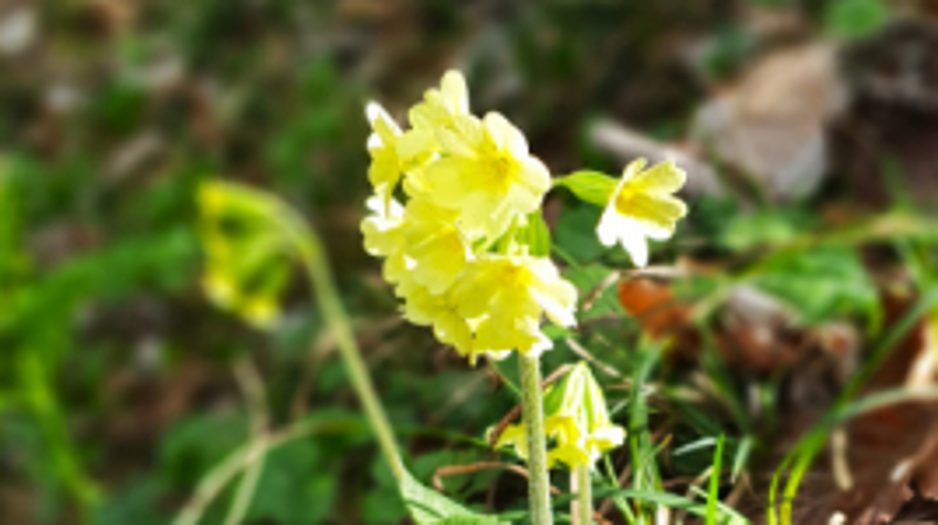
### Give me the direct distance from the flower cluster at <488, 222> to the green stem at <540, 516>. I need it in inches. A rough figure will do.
3

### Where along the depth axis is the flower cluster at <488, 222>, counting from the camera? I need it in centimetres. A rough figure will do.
31

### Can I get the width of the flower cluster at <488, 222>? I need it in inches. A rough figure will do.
2

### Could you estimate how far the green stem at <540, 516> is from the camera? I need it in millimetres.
361

